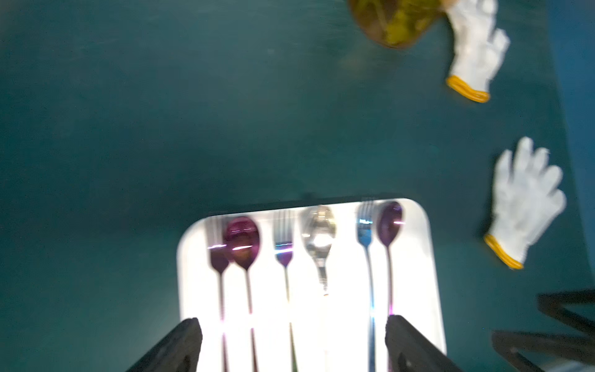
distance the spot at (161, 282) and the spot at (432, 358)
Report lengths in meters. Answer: Straight line: 0.231 m.
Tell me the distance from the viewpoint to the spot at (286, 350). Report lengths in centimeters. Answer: Maybe 23.4 cm.
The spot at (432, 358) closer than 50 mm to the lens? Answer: No
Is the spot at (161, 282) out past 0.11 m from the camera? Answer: Yes
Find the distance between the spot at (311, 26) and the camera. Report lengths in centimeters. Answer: Depth: 27.9 cm.
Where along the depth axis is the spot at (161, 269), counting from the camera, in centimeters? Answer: Estimated at 21.1 cm.
